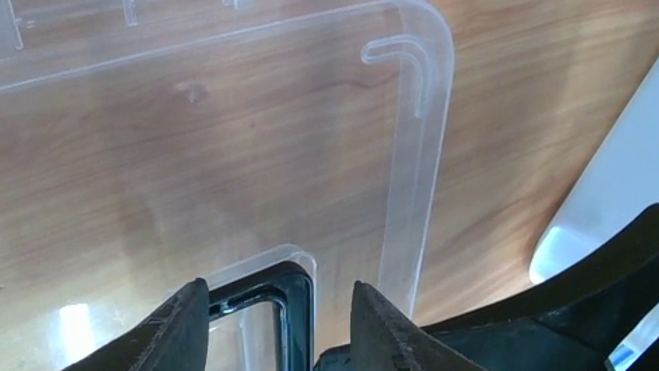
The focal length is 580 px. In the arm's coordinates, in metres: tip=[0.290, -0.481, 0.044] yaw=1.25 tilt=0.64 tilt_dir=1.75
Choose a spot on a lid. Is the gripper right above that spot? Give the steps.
Lid: pixel (148, 123)
Going straight down, the gripper lands at: (216, 231)
Offset right in the picture ≈ -0.016 m
Offset up in the picture ≈ 0.039 m
Picture right, in the arm's axes = (cos(yaw), sin(yaw)) = (cos(1.25), sin(1.25)) = (0.315, 0.949)
Picture up, in the arm's axes = (-sin(yaw), cos(yaw)) = (-0.949, 0.315)
Move = offset right * picture right + offset up * picture up = -0.016 * (0.315, 0.949) + 0.039 * (-0.949, 0.315) = (-0.042, -0.003) m
New position = tip + move = (0.290, -0.481) + (-0.042, -0.003) = (0.248, -0.484) m
Length of the move = sqrt((-0.042)^2 + (-0.003)^2) = 0.042 m
Lined up (within 0.02 m)? 0.042 >= 0.02, so no
